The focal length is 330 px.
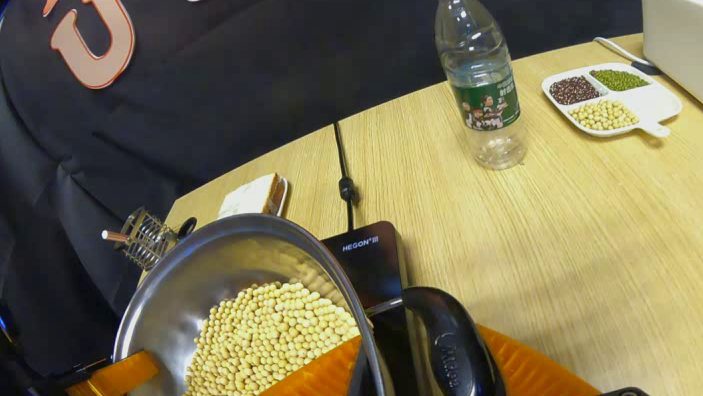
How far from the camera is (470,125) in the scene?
0.281 metres

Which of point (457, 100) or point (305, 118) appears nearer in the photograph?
point (457, 100)

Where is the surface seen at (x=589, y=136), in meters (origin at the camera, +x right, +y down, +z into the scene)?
(0.251, -0.077, 0.268)

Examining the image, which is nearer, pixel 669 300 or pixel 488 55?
pixel 669 300

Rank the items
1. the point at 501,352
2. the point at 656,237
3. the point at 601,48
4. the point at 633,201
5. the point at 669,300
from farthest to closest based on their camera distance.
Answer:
the point at 601,48 > the point at 633,201 > the point at 656,237 > the point at 669,300 > the point at 501,352

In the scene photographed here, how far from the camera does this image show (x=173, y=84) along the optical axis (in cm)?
55.9

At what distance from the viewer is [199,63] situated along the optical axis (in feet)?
1.737

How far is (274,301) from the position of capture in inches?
8.60

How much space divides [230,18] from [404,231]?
0.516 metres

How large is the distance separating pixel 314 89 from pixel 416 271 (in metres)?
0.457

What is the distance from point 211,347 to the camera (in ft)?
0.712

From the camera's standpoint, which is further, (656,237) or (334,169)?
(334,169)

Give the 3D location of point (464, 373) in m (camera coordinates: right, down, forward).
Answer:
(0.035, 0.070, 0.090)

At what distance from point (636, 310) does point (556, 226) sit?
0.354 feet

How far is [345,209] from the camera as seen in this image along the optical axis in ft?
1.252

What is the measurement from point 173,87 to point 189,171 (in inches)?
9.87

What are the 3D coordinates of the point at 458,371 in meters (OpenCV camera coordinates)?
(0.034, 0.070, 0.092)

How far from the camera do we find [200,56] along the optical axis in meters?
0.518

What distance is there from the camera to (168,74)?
1.775 feet

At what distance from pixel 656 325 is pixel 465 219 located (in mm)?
201

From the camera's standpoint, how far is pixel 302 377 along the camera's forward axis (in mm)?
99

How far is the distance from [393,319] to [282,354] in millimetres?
79

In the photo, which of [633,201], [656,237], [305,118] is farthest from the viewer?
[305,118]
